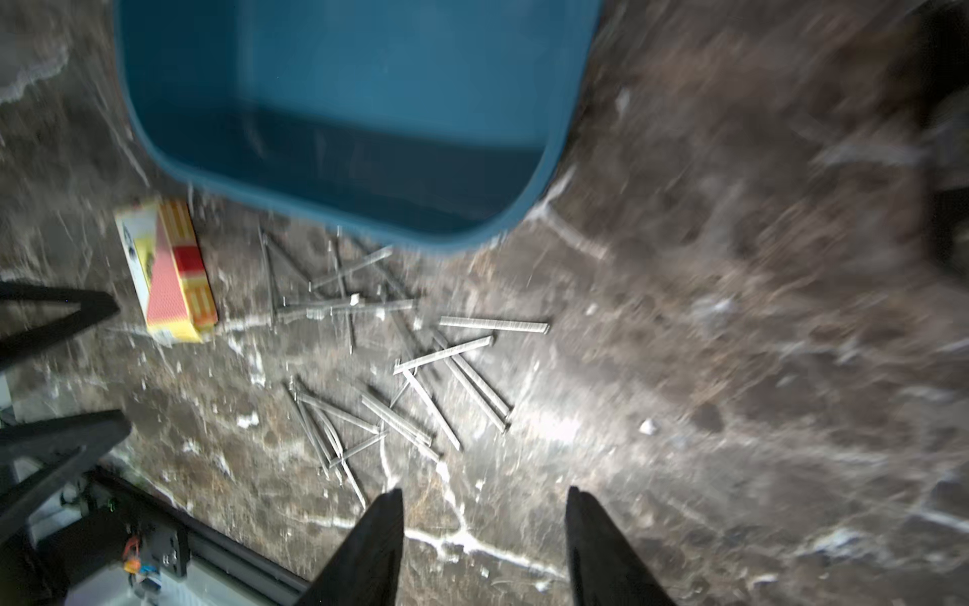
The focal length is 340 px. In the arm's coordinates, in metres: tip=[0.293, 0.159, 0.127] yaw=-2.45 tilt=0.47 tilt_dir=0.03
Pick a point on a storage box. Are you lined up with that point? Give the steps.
Storage box: at (156, 230)
Where the gripper would land: (556, 368)
Offset right in the image: about -0.314 m
Offset up in the image: about 0.077 m
Image right, in the arm's axes = (cos(yaw), sin(yaw)) = (cos(-2.45), sin(-2.45)) = (-0.770, -0.638)
Image up, in the arm's axes = (-sin(yaw), cos(yaw)) = (0.638, -0.770)
Move = offset right * image right + offset up * image up = -0.314 * (-0.770, -0.638) + 0.077 * (0.638, -0.770) = (0.291, 0.141) m
New position = tip + move = (0.293, 0.159) + (0.291, 0.141) = (0.584, 0.300) m
Length of the move = sqrt(0.291^2 + 0.141^2) = 0.323 m
Lined up (within 0.02 m)? 0.323 >= 0.02, so no
